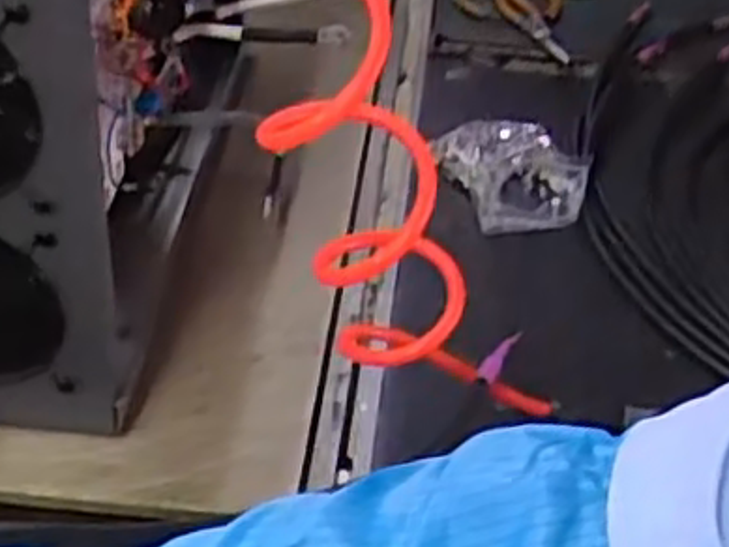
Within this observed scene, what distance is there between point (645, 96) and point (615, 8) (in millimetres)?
158

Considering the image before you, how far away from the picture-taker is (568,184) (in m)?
0.878

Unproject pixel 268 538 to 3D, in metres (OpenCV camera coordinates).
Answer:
(-0.033, 0.091, 0.402)

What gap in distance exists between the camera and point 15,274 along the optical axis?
0.631m

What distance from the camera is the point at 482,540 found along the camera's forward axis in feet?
1.219

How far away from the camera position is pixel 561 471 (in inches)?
14.72

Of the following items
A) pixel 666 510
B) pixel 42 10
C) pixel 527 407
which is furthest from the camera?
pixel 527 407

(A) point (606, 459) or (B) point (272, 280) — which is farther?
(B) point (272, 280)

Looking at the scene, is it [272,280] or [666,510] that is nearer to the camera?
[666,510]

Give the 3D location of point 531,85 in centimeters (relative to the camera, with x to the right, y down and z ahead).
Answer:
(15.0, -16.9, 105.4)

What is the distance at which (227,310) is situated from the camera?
31.37 inches

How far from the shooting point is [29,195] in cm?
59.1

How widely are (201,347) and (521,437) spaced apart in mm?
409

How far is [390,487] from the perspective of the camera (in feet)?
1.342

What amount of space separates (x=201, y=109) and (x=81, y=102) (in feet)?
1.146

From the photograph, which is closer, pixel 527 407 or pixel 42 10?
pixel 42 10

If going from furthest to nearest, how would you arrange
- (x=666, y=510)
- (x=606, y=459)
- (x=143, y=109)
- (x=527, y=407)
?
(x=143, y=109), (x=527, y=407), (x=606, y=459), (x=666, y=510)

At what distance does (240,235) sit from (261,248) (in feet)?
0.075

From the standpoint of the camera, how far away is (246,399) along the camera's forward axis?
73.2cm

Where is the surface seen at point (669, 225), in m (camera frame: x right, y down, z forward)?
(0.230, -0.036, 0.880)

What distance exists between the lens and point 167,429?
0.706 meters

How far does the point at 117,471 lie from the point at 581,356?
291mm

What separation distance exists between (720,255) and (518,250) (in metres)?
0.152
